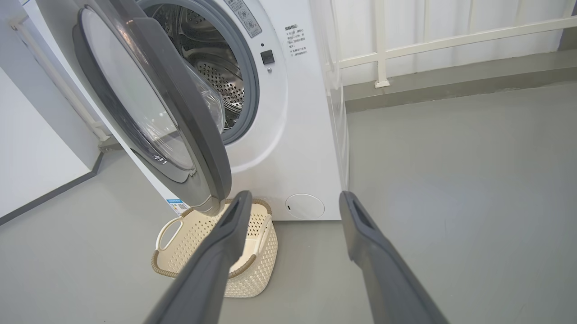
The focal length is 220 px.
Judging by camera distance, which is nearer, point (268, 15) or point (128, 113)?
point (268, 15)

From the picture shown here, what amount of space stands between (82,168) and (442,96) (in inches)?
82.94

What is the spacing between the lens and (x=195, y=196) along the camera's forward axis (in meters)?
0.410

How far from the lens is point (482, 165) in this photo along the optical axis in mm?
644

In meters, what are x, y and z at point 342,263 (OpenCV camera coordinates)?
(0.126, 0.236, 0.512)

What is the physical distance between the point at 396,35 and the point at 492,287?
40.76 inches

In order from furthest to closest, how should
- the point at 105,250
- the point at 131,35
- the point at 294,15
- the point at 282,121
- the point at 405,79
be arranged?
1. the point at 405,79
2. the point at 105,250
3. the point at 282,121
4. the point at 294,15
5. the point at 131,35

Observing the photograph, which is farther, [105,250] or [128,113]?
[105,250]

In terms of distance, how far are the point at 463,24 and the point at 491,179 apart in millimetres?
731

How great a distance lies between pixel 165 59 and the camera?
0.213 metres

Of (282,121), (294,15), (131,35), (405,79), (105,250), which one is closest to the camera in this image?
(131,35)

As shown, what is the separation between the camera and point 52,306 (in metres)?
0.640

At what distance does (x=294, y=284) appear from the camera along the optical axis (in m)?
0.505

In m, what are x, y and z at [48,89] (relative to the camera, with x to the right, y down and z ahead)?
(-1.491, -0.456, 1.300)

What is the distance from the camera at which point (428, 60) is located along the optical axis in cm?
104.9

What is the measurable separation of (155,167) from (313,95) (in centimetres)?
39.6

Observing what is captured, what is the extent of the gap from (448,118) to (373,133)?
12.17 inches

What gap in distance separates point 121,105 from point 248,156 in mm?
318

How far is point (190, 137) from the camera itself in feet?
0.794

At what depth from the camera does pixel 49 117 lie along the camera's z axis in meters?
1.258

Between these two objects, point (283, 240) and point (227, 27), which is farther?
point (283, 240)

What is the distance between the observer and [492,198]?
54.3 cm

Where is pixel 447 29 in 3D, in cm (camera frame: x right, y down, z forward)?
(68.6, -57.5, 92.9)
